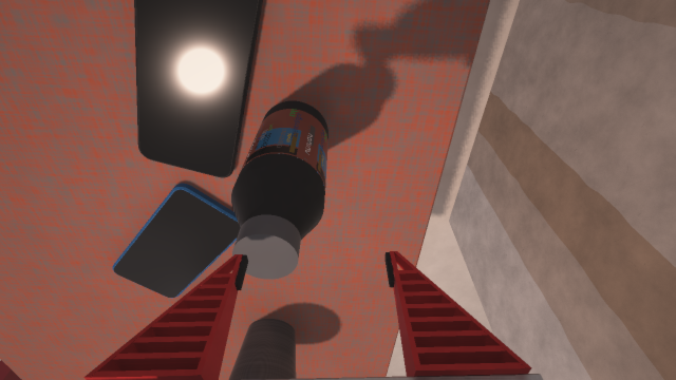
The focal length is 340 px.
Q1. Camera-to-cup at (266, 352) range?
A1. 14.3 inches.

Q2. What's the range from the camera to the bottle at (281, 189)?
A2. 6.5 inches.

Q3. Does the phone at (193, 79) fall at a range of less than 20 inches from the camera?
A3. Yep.

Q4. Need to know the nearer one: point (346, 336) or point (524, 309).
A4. Point (346, 336).

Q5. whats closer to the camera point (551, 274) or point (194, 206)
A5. Point (194, 206).

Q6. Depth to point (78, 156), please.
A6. 10.7 inches.

